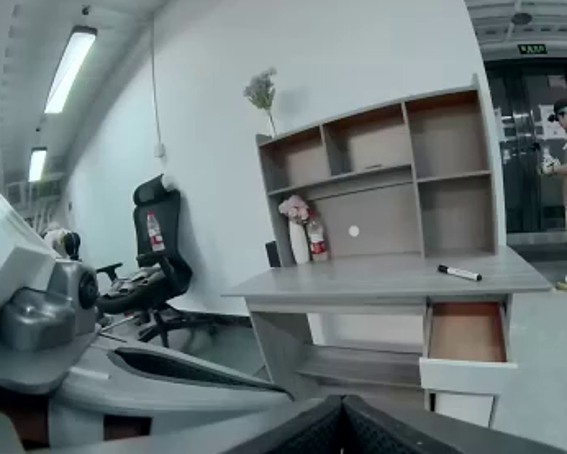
**distance from camera to the swivel chair seen at <149, 272>? Give it in meters.**
1.46 m.

**Order the spot at pixel <220, 345> and the spot at pixel <317, 176> by distance to the camera: which is closest?**
The spot at pixel <317, 176>.

**I'd like the distance from the camera to the spot at pixel <171, 335>. Give it in meters.**
1.93 m.

**As seen in the photo, which lies farther from the camera: the spot at pixel <208, 392> or the spot at pixel <166, 289>?**
The spot at pixel <166, 289>.

**From the spot at pixel <220, 345>, how far is the spot at pixel <208, 392>? Give it in meters.**
1.69 m.

